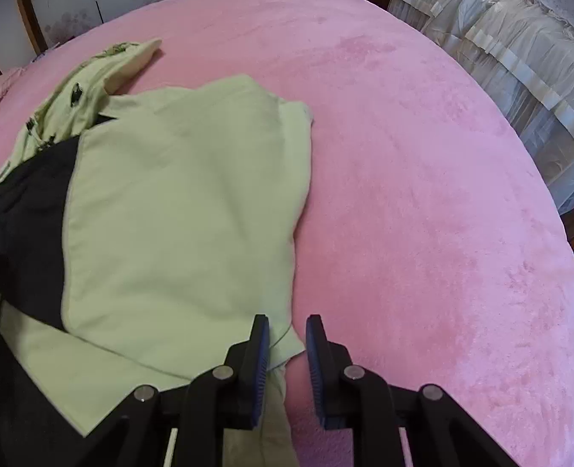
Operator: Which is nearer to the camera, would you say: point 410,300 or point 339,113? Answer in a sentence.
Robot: Looking at point 410,300 and point 339,113, what sits nearer the lens is point 410,300.
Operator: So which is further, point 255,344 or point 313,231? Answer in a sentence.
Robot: Seen from the camera, of point 255,344 and point 313,231 the further one is point 313,231.
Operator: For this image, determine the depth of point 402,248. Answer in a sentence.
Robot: Along the camera's viewing axis, point 402,248 is 14.9 centimeters out.
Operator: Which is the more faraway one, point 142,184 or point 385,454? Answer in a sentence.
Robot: Between point 142,184 and point 385,454, the greater distance from the camera belongs to point 142,184.
